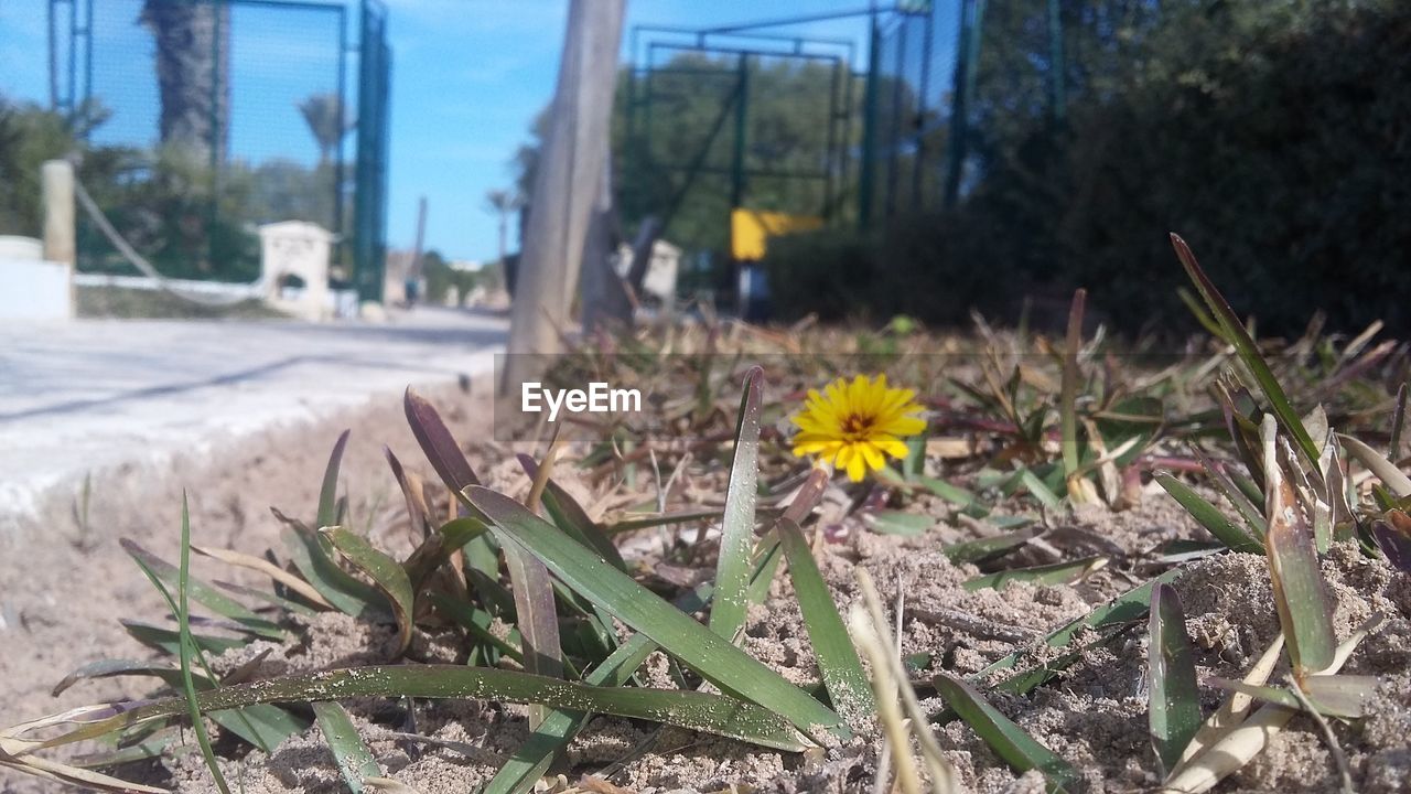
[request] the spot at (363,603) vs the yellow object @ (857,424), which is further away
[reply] the yellow object @ (857,424)
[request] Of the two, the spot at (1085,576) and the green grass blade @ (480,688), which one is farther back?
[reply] the spot at (1085,576)
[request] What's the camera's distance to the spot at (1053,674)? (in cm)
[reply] 19.7 cm
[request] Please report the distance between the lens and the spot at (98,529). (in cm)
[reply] 30.1 cm
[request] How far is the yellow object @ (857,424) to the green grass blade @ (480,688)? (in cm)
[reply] 11.8 cm
